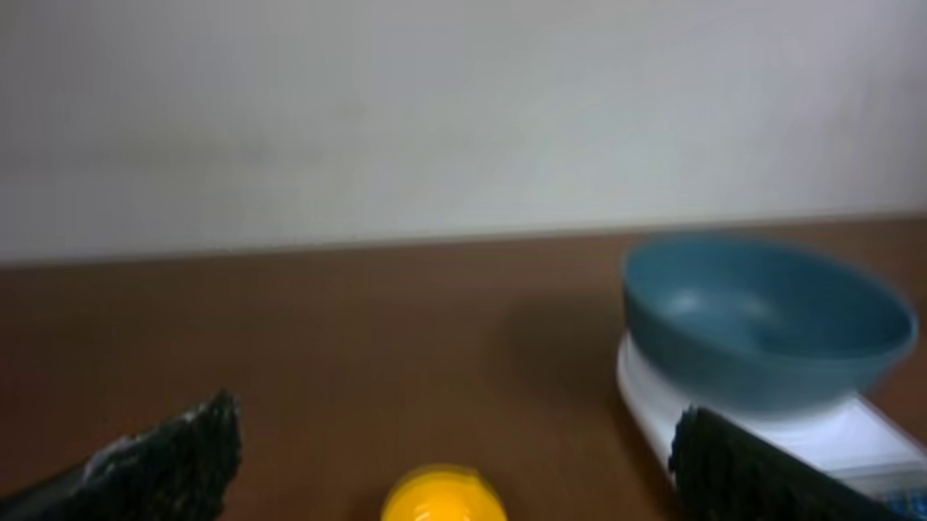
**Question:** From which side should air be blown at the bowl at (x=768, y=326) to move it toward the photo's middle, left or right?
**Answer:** right

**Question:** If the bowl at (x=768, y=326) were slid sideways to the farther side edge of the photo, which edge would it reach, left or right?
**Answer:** left

